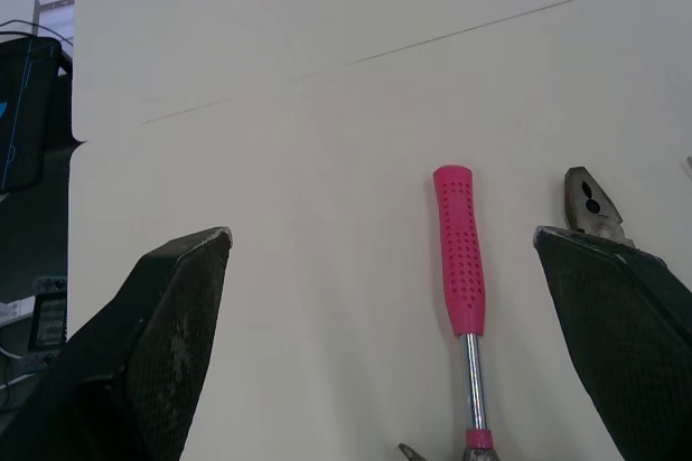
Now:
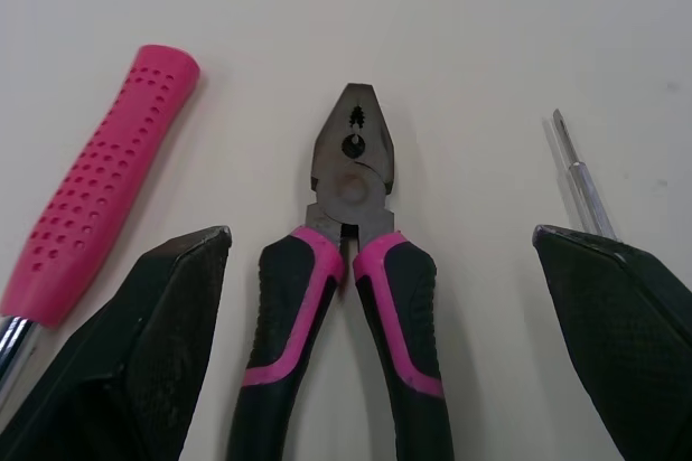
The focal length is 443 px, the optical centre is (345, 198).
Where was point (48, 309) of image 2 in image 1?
[480, 327]
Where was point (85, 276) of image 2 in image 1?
[486, 307]
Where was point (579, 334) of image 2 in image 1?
on the gripper
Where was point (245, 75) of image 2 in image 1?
[493, 170]
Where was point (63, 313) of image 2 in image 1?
[482, 328]
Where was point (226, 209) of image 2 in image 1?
[531, 255]
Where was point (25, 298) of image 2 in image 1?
[470, 323]
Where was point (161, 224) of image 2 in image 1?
[501, 270]
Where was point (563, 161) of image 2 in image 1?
out of view
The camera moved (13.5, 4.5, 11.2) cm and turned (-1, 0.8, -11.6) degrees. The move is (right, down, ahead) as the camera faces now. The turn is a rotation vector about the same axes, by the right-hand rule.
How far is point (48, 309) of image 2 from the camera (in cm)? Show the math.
In image 1: (480, 327)
Lens distortion: small
With the camera's turn undone = (480, 327) rotated by (1, -0.8, 11.6) degrees = (445, 342)
Shift in x = 445 - 48 = 397 px
Pixels from centre = 445 - 345 = 100 px
Depth = (focal length · move right - pixels from centre · move ahead) / shift = (443 · 13.5 - 100 · 11.2) / 397 = (5980.5 - 1120) / 397 = 4860.5 / 397 = 12.2 cm
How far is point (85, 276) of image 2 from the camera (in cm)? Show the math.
In image 1: (486, 307)
Lens distortion: small
With the camera's turn undone = (486, 307) rotated by (1, -0.8, 11.6) degrees = (455, 324)
Shift in x = 455 - 85 = 370 px
Pixels from centre = 455 - 345 = 110 px
Depth = (focal length · move right - pixels from centre · move ahead) / shift = (443 · 13.5 - 110 · 11.2) / 370 = (5980.5 - 1232) / 370 = 4748.5 / 370 = 12.8 cm
